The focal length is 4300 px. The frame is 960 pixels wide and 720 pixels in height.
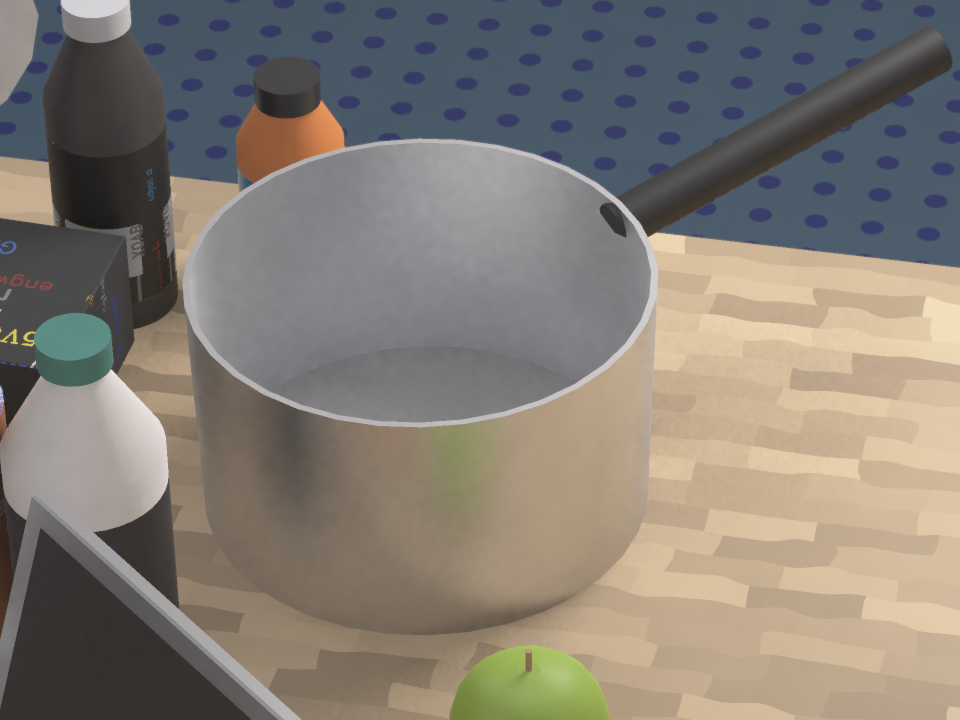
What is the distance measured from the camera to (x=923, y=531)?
6.069 feet

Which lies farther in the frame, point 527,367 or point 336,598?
point 527,367

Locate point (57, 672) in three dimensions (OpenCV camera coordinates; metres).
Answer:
(-0.152, 0.113, 1.552)

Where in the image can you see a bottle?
[112, 148]

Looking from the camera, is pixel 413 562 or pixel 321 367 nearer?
pixel 413 562

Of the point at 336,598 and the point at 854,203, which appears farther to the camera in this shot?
the point at 854,203

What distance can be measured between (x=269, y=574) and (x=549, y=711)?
0.589ft

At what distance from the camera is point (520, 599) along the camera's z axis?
1.80 m

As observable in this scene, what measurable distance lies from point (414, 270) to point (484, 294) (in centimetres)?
3.3

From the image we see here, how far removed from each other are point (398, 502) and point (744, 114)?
1.44m

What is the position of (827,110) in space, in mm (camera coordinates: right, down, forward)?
(151, -109, 1871)

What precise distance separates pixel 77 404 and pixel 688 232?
4.623ft

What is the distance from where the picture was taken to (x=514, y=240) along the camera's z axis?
6.245 ft

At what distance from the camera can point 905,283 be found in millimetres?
1988

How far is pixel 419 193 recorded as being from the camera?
74.77 inches

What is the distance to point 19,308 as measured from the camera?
1.88m

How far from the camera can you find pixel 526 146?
3.13 meters

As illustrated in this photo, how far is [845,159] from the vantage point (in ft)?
10.22
